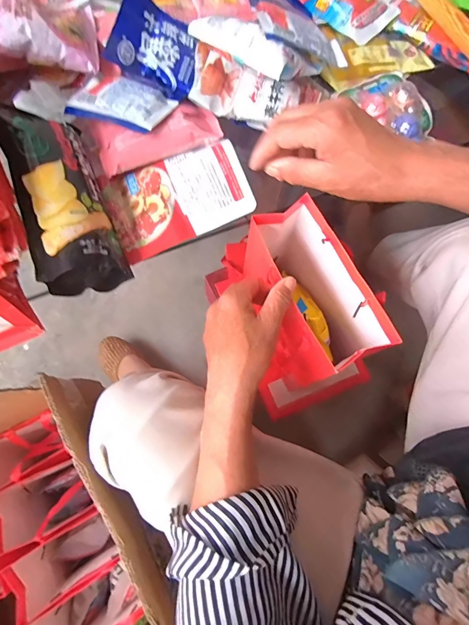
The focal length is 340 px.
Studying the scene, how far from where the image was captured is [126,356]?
2.449 ft

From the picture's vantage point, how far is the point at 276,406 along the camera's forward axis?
571mm

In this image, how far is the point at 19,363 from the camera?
2.545 ft

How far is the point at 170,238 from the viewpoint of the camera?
35.7cm

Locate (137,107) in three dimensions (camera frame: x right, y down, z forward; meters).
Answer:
(-0.105, -0.222, 0.370)

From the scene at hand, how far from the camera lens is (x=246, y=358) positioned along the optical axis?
292mm

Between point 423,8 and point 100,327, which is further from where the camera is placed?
point 100,327

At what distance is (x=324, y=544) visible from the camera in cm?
33.4

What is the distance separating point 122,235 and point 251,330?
175 millimetres

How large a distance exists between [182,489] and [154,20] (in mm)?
509

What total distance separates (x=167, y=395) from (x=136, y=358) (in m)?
0.460

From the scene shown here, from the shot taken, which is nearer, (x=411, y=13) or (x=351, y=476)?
(x=351, y=476)

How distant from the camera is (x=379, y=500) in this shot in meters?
0.380

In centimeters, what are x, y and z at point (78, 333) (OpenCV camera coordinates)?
(-37.6, 5.1, 82.4)

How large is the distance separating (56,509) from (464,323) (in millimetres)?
609

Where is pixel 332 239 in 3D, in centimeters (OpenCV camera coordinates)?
(10.9, -8.1, 37.8)

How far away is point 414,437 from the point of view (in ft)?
1.462

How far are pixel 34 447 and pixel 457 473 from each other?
54.7 cm

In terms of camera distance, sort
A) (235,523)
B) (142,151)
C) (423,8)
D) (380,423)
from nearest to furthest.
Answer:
(235,523)
(142,151)
(423,8)
(380,423)

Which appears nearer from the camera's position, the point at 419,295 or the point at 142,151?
the point at 142,151

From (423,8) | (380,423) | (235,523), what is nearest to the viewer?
(235,523)

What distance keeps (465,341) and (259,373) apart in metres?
0.288

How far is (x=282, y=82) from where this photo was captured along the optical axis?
0.396 metres
